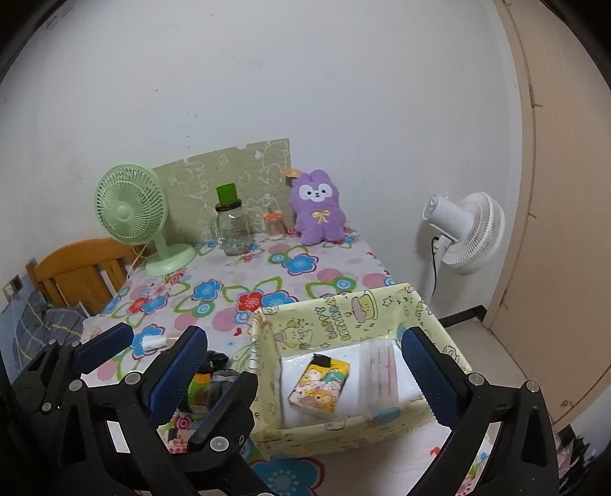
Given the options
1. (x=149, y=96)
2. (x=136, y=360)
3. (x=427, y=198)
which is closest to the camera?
(x=136, y=360)

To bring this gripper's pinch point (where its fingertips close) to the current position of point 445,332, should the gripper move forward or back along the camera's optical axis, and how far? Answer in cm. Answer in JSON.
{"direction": "forward", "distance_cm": 6.8}

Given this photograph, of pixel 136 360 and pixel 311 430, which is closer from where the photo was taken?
pixel 311 430

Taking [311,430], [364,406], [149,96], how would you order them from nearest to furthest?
[311,430]
[364,406]
[149,96]

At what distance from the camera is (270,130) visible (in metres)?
0.601

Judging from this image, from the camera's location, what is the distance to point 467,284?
1009 mm

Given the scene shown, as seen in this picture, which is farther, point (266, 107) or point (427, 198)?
point (427, 198)

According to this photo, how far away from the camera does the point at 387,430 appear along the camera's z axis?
0.158 meters

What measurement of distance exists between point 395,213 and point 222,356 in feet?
2.332

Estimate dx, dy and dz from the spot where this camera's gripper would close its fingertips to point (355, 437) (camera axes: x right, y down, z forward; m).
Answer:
(0.041, 0.108, 0.022)

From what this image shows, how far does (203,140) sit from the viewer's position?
1.923ft

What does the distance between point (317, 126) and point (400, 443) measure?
736mm

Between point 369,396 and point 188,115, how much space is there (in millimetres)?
784

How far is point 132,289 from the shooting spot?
1.709 ft

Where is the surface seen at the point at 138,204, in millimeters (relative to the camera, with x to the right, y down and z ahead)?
(-382, -133, 437)

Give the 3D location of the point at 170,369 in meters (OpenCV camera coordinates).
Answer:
(-0.051, 0.041, 0.073)

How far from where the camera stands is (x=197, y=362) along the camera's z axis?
0.094 m

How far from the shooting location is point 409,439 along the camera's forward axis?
18.5 centimetres

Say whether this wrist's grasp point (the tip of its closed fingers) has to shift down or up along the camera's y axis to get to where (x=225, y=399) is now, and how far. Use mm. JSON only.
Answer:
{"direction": "down", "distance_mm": 20}

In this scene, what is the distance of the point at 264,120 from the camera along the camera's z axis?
23.05 inches

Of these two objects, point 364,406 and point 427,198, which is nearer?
point 364,406

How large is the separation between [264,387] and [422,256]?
0.859 metres

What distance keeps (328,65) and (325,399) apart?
0.785 m

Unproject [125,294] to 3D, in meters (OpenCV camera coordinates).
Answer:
(-0.480, 0.090, 0.499)

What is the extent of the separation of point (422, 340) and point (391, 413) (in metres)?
0.093

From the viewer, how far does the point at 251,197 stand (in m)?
0.692

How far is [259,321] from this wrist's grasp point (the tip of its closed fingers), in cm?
13.5
